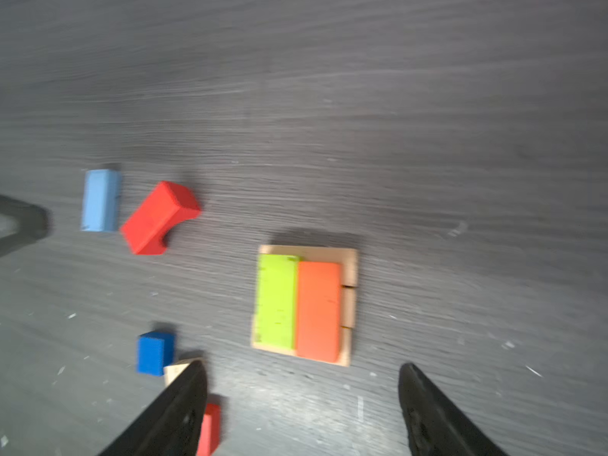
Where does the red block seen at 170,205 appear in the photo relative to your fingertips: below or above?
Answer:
Above
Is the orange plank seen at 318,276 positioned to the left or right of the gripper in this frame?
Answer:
Right
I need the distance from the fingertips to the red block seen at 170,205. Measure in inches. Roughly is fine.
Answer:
7 inches
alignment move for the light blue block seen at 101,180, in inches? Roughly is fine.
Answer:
8 inches to the left; 0 inches up
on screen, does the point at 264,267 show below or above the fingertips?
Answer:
Above
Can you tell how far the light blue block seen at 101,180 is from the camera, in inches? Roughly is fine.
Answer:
11 inches
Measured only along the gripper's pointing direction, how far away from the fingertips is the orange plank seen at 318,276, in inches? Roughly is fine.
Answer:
3 inches
